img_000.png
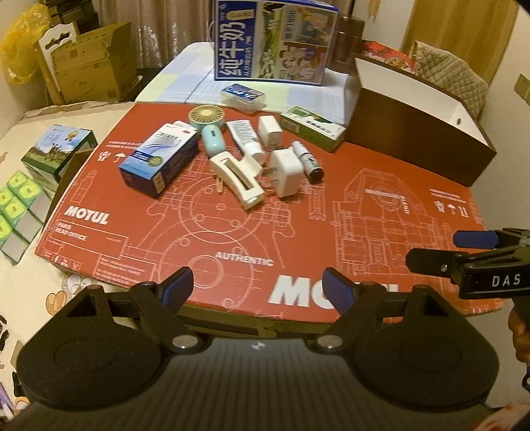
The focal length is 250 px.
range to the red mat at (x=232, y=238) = 31 cm
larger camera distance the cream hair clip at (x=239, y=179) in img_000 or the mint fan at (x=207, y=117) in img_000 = the mint fan
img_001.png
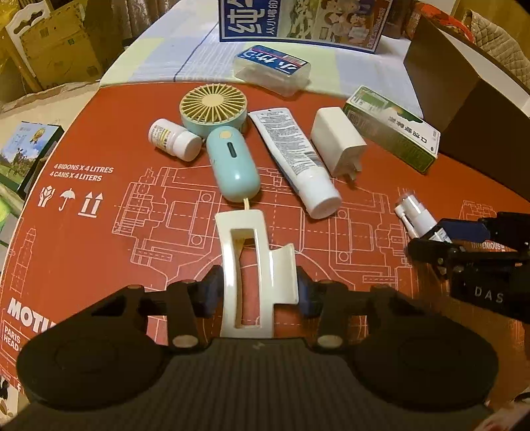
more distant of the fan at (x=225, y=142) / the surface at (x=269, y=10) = the surface at (x=269, y=10)
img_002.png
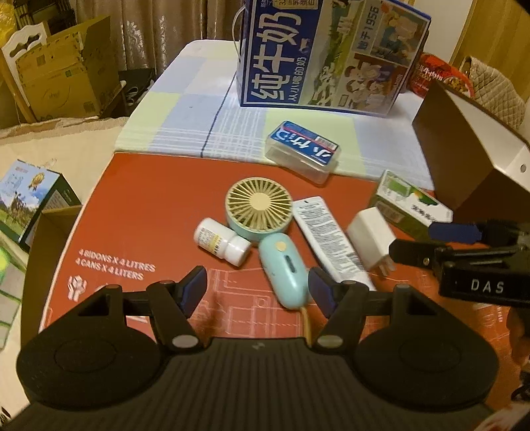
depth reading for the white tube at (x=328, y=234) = 24 cm
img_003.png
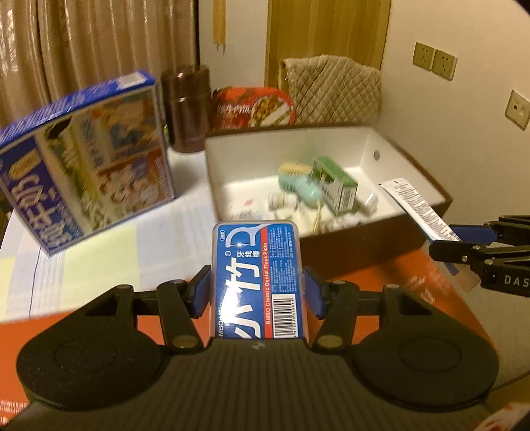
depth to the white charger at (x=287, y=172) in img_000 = 31 cm
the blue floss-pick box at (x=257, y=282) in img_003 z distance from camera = 13 cm
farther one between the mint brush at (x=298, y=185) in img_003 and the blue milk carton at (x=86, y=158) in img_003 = the mint brush
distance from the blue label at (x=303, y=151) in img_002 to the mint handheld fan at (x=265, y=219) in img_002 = 10 cm
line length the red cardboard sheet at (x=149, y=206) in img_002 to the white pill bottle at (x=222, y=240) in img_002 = 10 cm
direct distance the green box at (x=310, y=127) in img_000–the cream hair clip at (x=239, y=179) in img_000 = 17 cm
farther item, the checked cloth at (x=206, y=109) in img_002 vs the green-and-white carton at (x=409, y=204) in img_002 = the checked cloth
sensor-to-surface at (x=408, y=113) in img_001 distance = 23 cm
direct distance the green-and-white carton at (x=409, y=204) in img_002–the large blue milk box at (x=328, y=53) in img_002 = 23 cm
